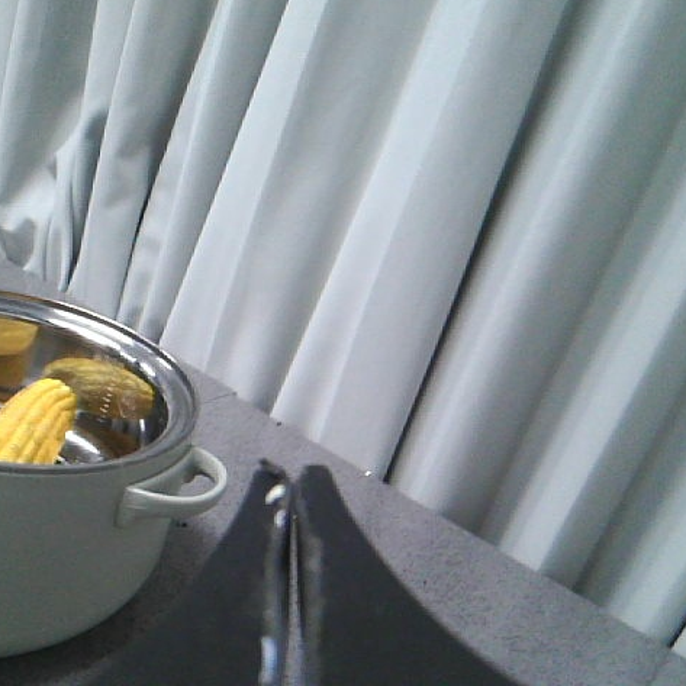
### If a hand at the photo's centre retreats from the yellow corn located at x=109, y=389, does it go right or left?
right

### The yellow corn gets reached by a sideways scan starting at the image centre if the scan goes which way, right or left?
left

